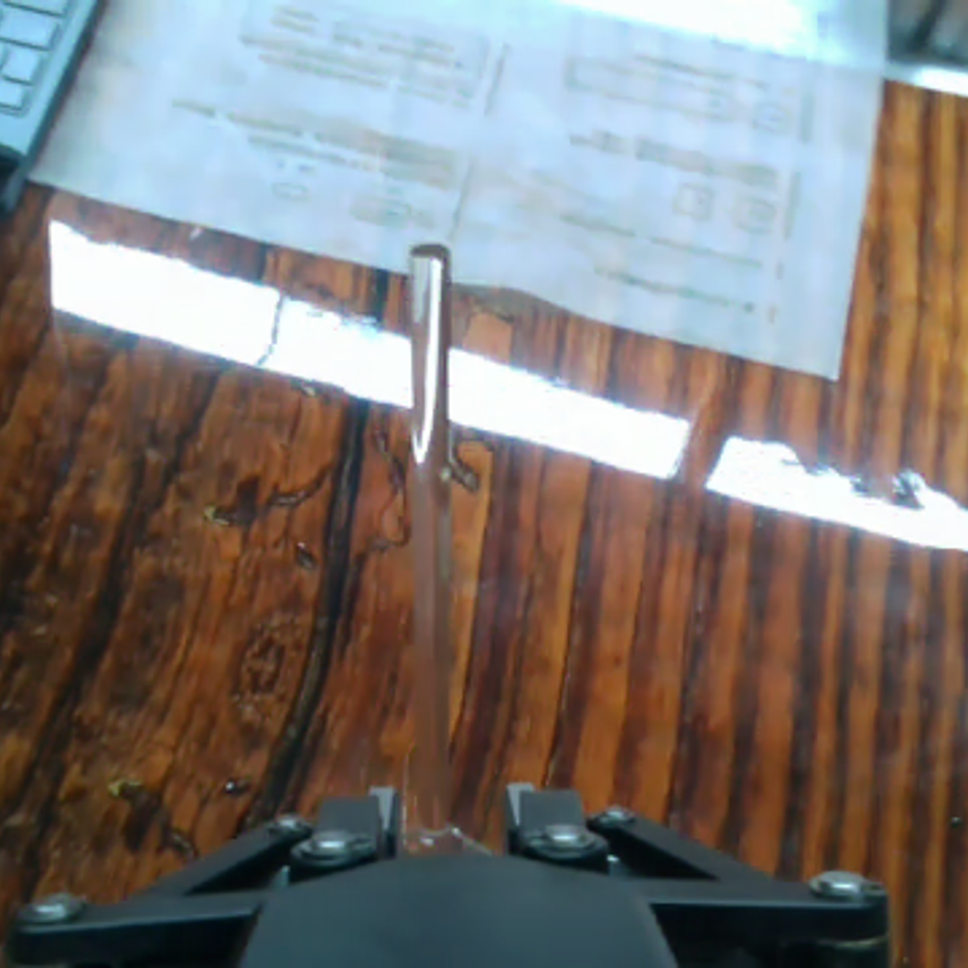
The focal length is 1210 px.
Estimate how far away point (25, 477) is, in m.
0.455
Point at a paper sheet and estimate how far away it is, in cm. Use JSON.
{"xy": [627, 159], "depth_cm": 52.6}
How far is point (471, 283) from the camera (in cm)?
49.8
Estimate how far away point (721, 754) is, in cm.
42.8
